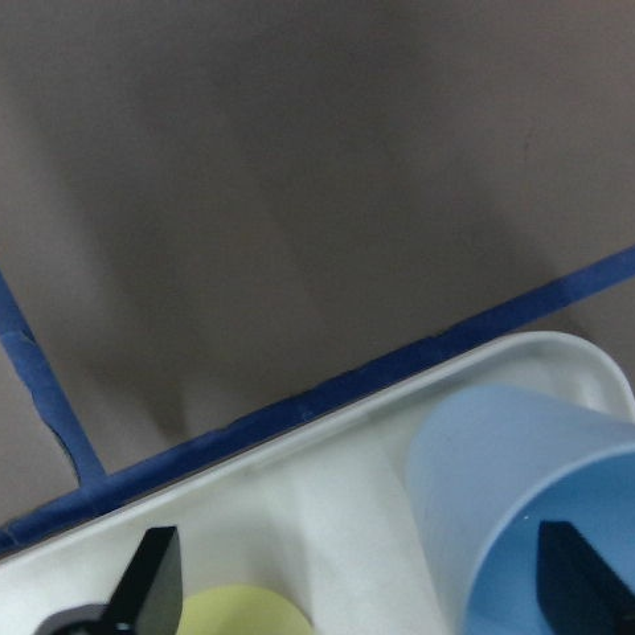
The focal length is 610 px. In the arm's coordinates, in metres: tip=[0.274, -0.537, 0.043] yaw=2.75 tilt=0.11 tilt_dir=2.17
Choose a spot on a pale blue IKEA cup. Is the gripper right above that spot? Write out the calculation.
Pale blue IKEA cup: at (506, 459)
Going straight down, the gripper lands at: (334, 473)
Offset right in the image ≈ 0.038 m
Offset up in the image ≈ 0.022 m
Image right, in the arm's axes = (cos(yaw), sin(yaw)) = (cos(2.75), sin(2.75)) = (-0.924, 0.382)
Image up, in the arm's axes = (-sin(yaw), cos(yaw)) = (-0.382, -0.924)
Move = offset right × image right + offset up × image up = 0.038 × (-0.924, 0.382) + 0.022 × (-0.382, -0.924) = (-0.044, -0.006) m
Goal = tip + move = (0.274, -0.537) + (-0.044, -0.006) = (0.230, -0.543) m
Length of the move = √((-0.044)² + (-0.006)²) = 0.044 m
Lined up (within 0.02 m)? 0.044 ≥ 0.02, so no
